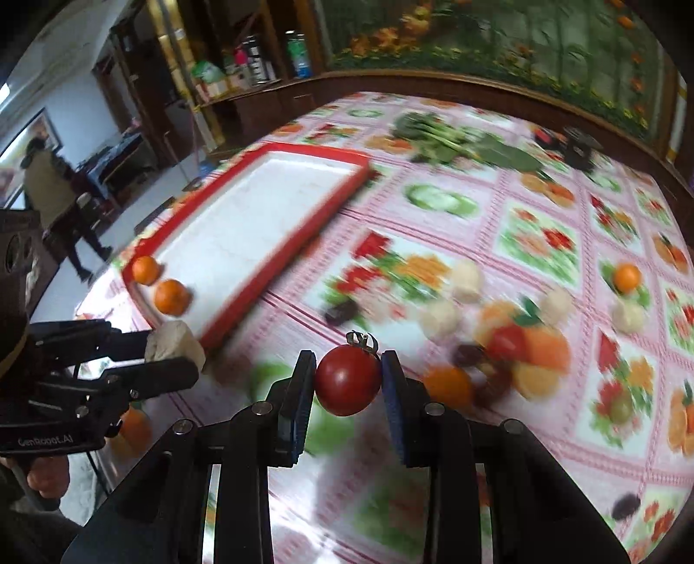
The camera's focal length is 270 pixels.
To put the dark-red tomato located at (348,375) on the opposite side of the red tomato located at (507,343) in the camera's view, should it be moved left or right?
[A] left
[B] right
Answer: [B]
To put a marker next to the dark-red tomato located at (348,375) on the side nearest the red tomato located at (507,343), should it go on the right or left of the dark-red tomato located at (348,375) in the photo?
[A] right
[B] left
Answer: [A]
